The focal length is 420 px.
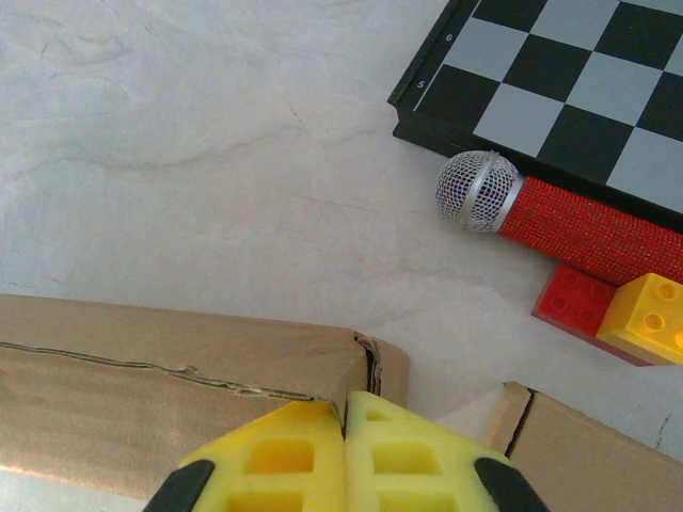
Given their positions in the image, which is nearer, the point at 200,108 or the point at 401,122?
the point at 401,122

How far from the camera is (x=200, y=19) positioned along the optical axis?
15.27 inches

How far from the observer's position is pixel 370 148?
0.314 metres

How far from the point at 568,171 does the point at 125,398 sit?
24.3 centimetres

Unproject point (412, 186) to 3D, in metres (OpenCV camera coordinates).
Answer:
(0.054, -0.051, 0.299)

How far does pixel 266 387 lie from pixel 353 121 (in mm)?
282

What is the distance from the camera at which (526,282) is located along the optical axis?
0.872 feet

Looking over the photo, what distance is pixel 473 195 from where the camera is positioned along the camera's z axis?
239 millimetres

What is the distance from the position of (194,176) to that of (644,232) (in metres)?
0.308

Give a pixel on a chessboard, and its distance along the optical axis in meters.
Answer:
[555, 75], 0.255 meters

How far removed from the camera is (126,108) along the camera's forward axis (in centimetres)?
37.7

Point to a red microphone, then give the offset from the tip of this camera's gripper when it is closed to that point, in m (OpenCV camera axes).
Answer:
[555,219], offset (0.121, -0.056, 0.140)

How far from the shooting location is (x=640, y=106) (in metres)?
0.239

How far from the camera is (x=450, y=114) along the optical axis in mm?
263

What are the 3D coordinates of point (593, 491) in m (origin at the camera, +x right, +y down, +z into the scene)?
(0.116, 0.105, 0.187)

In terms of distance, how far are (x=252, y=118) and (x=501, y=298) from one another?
9.31 inches

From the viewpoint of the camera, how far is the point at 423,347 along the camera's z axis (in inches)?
10.55

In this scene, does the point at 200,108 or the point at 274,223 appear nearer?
the point at 274,223
